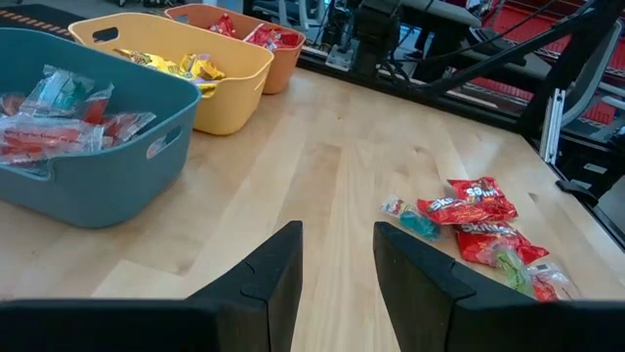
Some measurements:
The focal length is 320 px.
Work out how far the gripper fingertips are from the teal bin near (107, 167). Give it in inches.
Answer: about 6.7 in
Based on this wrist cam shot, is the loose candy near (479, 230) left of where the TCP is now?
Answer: nope
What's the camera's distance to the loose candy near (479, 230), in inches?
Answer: about 13.0 in
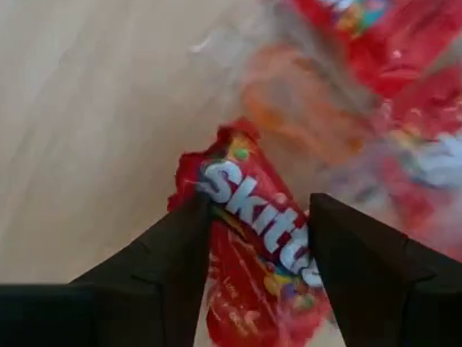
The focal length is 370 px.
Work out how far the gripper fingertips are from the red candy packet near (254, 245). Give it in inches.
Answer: about 0.6 in
